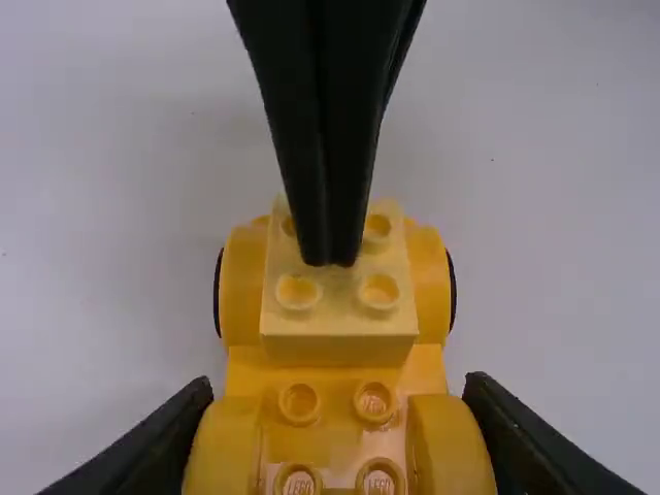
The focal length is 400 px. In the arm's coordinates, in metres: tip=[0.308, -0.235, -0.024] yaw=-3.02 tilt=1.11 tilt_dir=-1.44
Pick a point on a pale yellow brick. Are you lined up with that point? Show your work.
Pale yellow brick: pixel (338, 317)
Spot straight below the gripper: (340, 397)
Offset right in the image ≈ 0.000 m
Offset up in the image ≈ 0.008 m
Image right, in the arm's axes = (cos(yaw), sin(yaw)) = (cos(-3.02), sin(-3.02)) = (-0.993, -0.121)
Image up, in the arm's axes = (-sin(yaw), cos(yaw)) = (0.121, -0.993)
Move = offset right × image right + offset up × image up = 0.000 × (-0.993, -0.121) + 0.008 × (0.121, -0.993) = (0.001, -0.008) m
Target = tip + move = (0.308, -0.235) + (0.001, -0.008) = (0.309, -0.243) m
Distance to move = √(0.001² + (-0.008)²) = 0.008 m
Lined up (within 0.02 m)? 0.008 < 0.02, so yes
